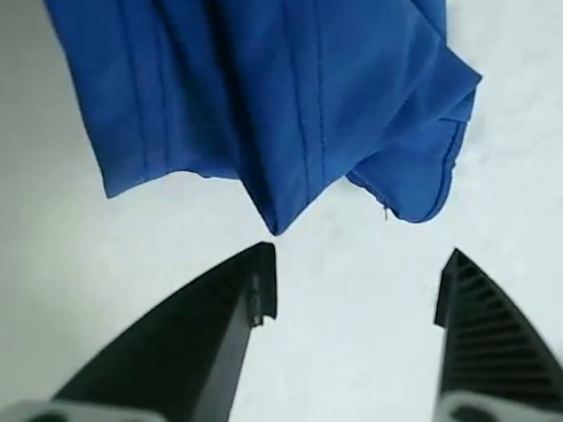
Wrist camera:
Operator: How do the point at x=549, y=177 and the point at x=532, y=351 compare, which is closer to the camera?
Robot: The point at x=532, y=351
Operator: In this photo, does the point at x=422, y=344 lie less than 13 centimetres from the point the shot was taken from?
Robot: No
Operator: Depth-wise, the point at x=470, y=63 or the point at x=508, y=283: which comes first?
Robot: The point at x=470, y=63
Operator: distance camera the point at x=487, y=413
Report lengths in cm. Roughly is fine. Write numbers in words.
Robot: Eight centimetres
